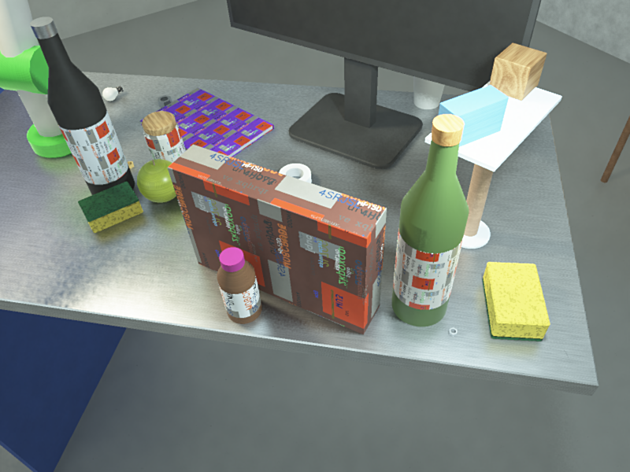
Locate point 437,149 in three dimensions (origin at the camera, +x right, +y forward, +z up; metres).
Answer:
(0.122, 0.530, 0.086)

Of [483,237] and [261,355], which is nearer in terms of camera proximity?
[483,237]

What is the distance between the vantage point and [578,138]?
2450mm

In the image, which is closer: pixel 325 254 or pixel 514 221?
pixel 325 254

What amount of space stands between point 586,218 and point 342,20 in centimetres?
162.7

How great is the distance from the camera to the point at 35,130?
1.013 meters

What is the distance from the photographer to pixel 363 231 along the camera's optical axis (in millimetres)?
577

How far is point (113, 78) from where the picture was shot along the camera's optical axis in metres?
1.201

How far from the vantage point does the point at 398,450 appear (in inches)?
59.70

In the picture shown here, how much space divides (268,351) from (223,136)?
3.086 feet

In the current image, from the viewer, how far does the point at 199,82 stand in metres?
1.172

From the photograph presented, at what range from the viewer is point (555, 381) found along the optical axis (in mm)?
656

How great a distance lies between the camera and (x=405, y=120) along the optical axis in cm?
101.9

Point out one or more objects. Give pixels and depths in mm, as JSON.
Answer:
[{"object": "block", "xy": [517, 71], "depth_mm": 663}, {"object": "book", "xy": [216, 123], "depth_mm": 1042}, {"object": "bottle", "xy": [431, 231], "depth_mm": 579}]

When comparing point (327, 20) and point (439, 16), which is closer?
point (439, 16)

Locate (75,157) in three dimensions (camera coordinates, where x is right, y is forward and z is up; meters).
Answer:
(-0.387, 0.856, 0.126)

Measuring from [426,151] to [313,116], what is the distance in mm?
234

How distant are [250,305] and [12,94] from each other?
85.2 cm
